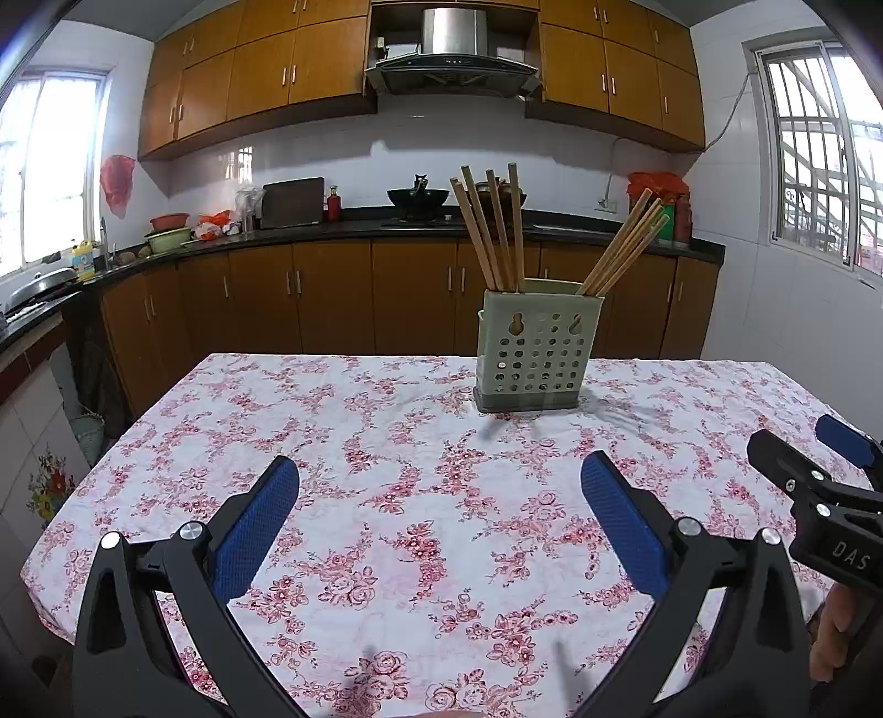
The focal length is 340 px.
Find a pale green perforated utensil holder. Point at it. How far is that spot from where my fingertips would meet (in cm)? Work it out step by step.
Where the fingertips would meet: pixel (439, 447), depth ≈ 13.1 cm
Pale green perforated utensil holder: pixel (538, 335), depth ≈ 34.7 cm
Forward = object depth - fingertip depth = 34.7 - 13.1 = 21.6 cm
Right of the fingertips ≈ 10.3 cm
Down from the fingertips ≈ -5.9 cm
Distance = √(forward² + right² + down²) = √(21.6² + 10.3² + (-5.9)²) = 24.6 cm
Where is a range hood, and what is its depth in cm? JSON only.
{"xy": [446, 66], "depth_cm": 117.1}
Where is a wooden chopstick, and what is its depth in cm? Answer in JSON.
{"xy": [485, 265], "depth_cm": 30.4}
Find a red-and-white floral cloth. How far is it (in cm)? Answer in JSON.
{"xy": [440, 566], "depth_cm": 20.4}
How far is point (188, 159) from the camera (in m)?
1.60
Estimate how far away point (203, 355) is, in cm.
159.8
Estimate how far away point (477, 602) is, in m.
0.18
